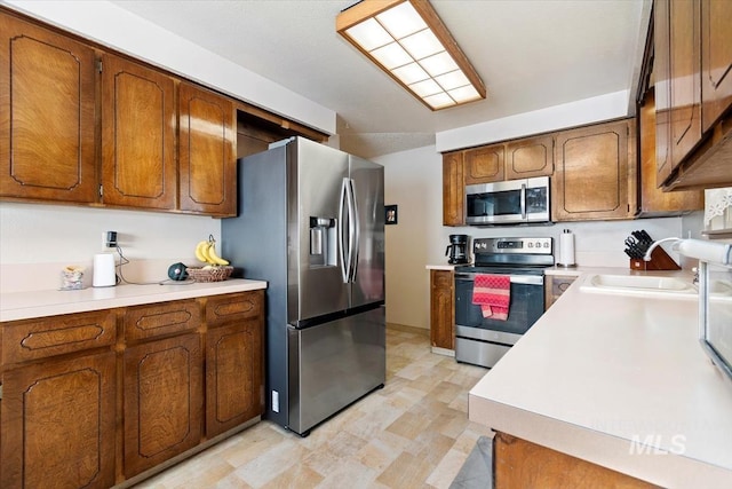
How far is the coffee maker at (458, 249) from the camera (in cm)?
367.6
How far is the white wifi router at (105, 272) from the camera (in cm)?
185.9
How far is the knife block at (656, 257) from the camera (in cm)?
251.0
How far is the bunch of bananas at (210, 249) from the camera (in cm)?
229.5
